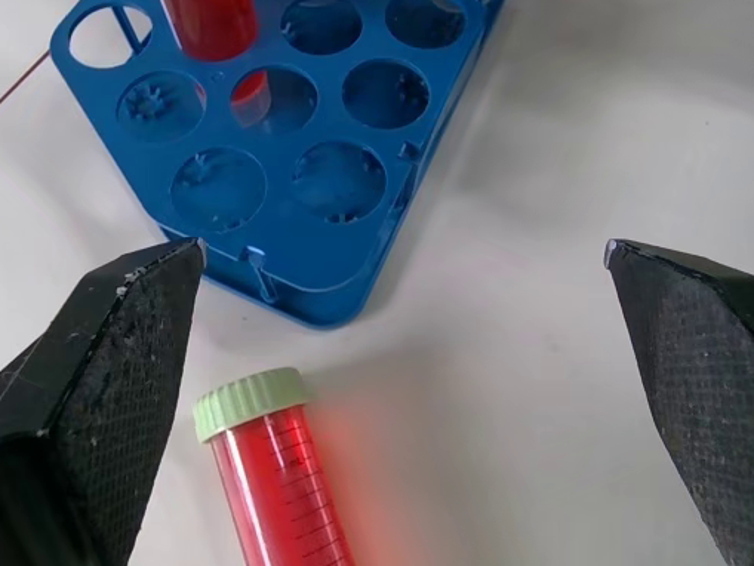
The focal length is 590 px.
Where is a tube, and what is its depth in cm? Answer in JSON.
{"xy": [274, 473], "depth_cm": 15.5}
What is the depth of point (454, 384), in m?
0.187
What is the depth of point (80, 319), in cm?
6.7
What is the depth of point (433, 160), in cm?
22.2
